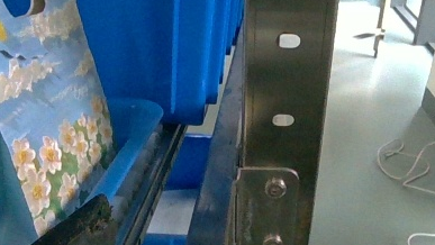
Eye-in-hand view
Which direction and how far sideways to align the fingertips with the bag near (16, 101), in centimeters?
13.3 cm left
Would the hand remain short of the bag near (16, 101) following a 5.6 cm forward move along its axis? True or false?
true
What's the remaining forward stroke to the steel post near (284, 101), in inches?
6.2 in
